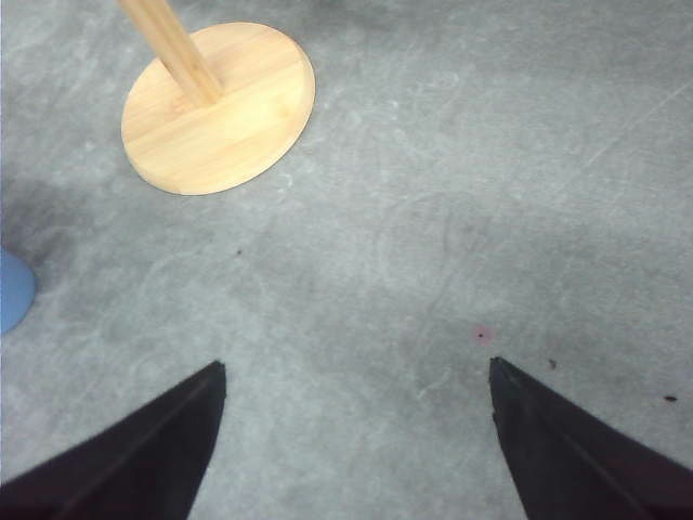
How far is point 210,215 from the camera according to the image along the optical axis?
332mm

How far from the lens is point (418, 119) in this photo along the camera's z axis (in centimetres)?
32.5

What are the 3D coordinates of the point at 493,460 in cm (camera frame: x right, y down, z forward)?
(6.6, 9.7, 23.5)

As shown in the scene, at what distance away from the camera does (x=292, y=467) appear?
0.26m

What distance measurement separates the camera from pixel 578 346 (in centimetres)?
24.8

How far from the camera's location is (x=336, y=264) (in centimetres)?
29.6

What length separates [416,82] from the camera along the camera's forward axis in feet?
1.11

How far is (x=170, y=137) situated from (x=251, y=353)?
172mm

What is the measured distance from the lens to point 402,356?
265 mm

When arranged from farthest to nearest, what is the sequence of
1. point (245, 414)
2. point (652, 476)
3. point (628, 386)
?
1. point (245, 414)
2. point (628, 386)
3. point (652, 476)

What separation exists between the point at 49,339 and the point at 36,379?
26mm

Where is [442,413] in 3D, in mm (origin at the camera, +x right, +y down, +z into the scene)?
(44, 78, 249)

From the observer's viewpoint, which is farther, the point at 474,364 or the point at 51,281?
the point at 51,281

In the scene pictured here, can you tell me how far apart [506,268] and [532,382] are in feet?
0.55

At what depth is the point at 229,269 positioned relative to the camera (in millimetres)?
311

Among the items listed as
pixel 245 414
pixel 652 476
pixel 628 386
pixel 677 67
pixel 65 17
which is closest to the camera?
pixel 652 476

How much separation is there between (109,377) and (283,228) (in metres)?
0.14

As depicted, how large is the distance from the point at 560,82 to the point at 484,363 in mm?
186

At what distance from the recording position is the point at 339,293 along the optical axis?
287mm

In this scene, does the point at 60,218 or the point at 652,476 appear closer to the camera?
the point at 652,476

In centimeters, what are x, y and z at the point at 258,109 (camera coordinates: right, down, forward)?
(-6.8, -10.4, 34.3)

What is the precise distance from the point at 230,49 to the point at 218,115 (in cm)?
6.2

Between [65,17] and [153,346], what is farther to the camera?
[65,17]
